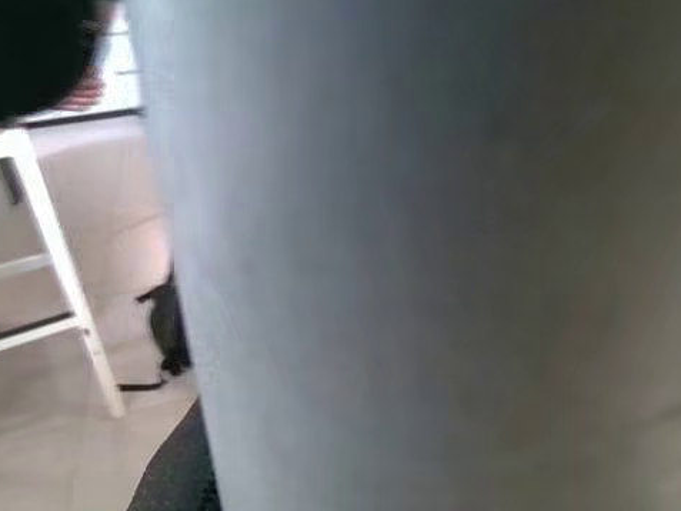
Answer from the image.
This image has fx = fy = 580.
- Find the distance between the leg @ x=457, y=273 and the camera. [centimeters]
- Roughly 4.7 cm from the viewpoint.
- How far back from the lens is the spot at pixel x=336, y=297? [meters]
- That's 0.050 m.
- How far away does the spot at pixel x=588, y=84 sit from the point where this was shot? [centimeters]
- It's roughly 4.2 cm from the lens.
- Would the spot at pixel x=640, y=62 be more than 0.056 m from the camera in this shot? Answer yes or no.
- no
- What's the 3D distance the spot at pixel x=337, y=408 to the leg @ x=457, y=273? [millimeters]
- approx 17 mm
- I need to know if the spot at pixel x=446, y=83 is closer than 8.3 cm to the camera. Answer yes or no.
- yes
